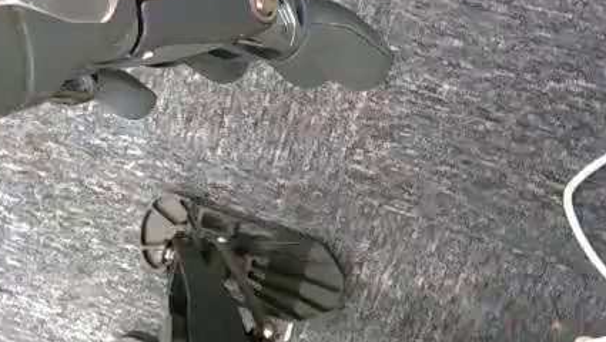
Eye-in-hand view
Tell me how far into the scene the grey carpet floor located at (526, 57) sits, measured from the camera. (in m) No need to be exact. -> 0.59 metres
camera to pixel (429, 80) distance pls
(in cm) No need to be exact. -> 61 centimetres
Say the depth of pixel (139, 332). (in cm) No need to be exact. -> 72 centimetres
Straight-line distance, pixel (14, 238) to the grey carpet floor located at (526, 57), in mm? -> 613 millimetres
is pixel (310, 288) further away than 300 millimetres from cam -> yes
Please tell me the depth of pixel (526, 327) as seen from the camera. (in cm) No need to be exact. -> 63 centimetres
